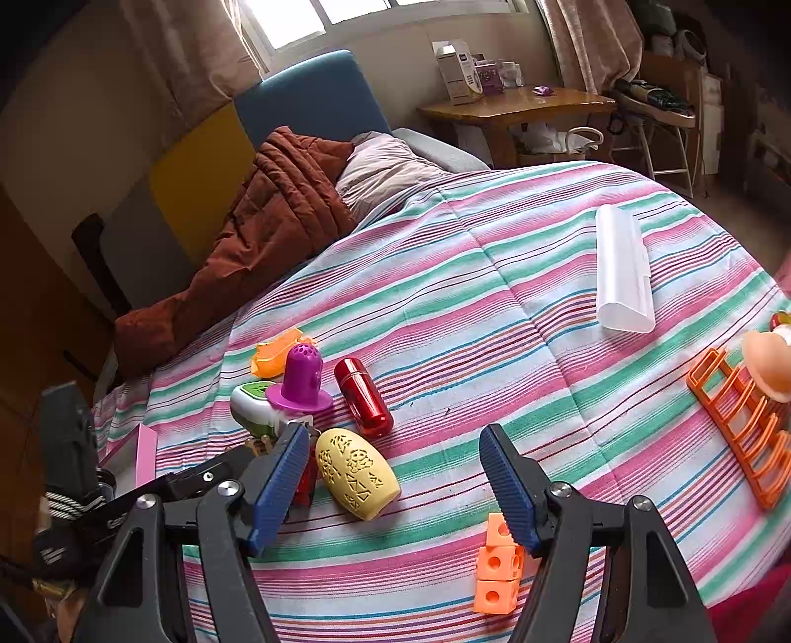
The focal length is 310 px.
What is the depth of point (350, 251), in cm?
37.5
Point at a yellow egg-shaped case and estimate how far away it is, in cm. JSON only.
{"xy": [359, 473], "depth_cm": 18.0}
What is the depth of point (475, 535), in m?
0.153
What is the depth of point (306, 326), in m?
0.324
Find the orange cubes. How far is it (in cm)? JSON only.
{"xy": [497, 564], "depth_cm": 12.3}
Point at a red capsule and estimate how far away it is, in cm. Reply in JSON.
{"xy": [364, 396], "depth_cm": 22.0}
